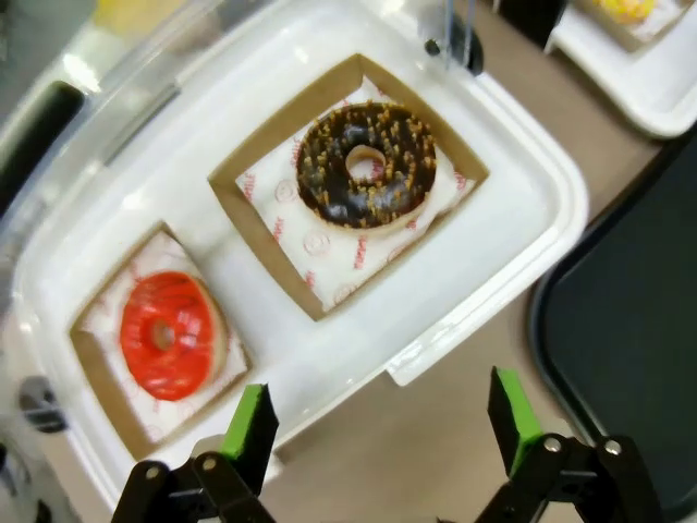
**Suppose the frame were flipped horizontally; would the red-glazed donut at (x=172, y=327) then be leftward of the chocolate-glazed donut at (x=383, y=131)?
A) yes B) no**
B

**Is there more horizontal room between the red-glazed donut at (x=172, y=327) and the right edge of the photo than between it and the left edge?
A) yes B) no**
A

